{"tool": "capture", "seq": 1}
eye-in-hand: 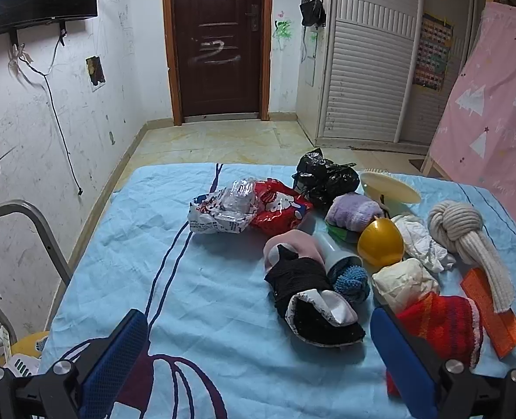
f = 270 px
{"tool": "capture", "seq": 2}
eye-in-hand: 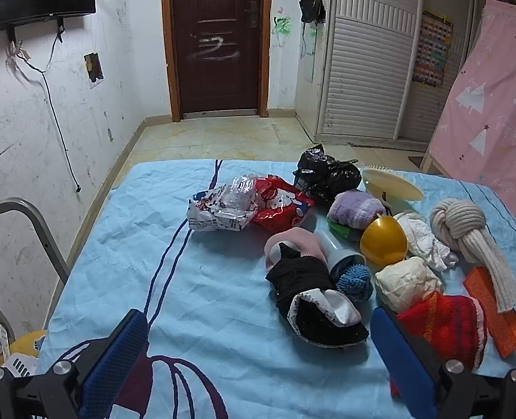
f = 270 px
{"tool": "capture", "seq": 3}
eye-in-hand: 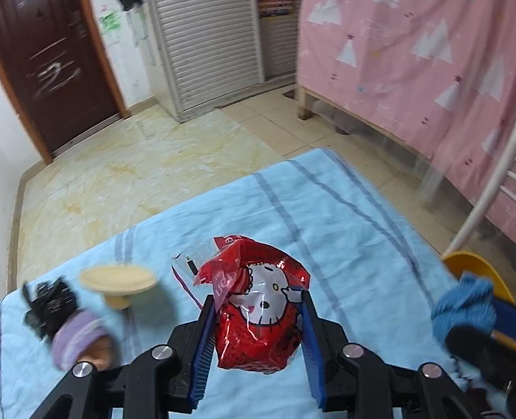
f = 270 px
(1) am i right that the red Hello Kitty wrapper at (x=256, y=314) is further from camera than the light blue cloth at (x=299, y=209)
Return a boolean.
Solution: false
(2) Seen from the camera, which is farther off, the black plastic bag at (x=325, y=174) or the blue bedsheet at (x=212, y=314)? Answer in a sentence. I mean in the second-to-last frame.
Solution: Of the black plastic bag at (x=325, y=174) and the blue bedsheet at (x=212, y=314), the more remote from the camera is the black plastic bag.
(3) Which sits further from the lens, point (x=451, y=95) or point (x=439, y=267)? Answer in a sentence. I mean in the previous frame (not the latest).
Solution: Comparing point (x=451, y=95) and point (x=439, y=267), the more distant object is point (x=451, y=95).
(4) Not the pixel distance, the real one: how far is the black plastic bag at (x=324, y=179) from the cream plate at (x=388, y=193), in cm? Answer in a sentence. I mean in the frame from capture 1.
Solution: The distance from the black plastic bag at (x=324, y=179) to the cream plate at (x=388, y=193) is 7.9 centimeters.
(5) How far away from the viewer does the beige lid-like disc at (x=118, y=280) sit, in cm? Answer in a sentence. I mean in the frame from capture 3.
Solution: From the look of it, the beige lid-like disc at (x=118, y=280) is 19.4 centimeters from the camera.
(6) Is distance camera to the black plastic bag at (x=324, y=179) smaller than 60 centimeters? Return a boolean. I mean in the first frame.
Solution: true
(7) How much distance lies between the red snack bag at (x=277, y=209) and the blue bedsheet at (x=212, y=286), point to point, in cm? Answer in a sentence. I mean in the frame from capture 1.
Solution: The distance of the red snack bag at (x=277, y=209) from the blue bedsheet at (x=212, y=286) is about 8.7 centimeters.
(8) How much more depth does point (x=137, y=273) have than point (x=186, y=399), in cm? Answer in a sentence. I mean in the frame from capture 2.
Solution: The depth of point (x=137, y=273) exceeds that of point (x=186, y=399) by 7.5 centimeters.
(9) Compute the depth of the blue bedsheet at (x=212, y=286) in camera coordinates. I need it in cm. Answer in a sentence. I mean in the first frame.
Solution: The distance between the lens and the blue bedsheet at (x=212, y=286) is 20.3 centimeters.
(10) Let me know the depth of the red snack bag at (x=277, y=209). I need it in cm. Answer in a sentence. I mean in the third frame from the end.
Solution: The camera depth at the red snack bag at (x=277, y=209) is 23.6 centimeters.
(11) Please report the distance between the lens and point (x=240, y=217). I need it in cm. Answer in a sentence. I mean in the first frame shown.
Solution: From the look of it, point (x=240, y=217) is 22.5 centimeters from the camera.
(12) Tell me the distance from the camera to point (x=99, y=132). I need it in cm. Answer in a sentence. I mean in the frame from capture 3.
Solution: The range from the camera to point (x=99, y=132) is 203.9 centimeters.
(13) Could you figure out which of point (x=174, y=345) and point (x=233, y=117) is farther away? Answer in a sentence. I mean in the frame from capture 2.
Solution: Seen from the camera, of point (x=174, y=345) and point (x=233, y=117) the further one is point (x=233, y=117).
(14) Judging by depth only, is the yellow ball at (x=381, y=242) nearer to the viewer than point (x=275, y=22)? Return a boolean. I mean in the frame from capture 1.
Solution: true
